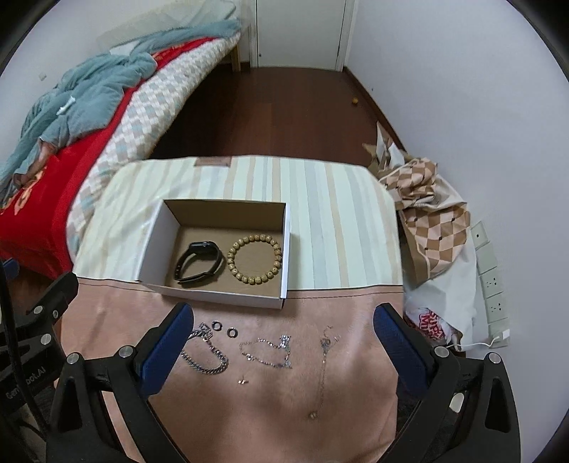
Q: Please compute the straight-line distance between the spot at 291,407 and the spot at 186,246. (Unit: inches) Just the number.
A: 10.6
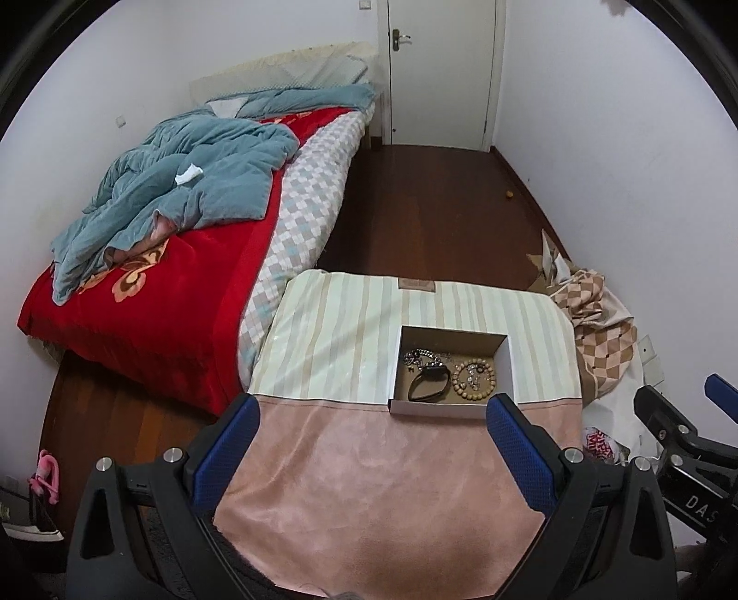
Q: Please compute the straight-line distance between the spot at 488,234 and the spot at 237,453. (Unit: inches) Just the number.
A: 58.8
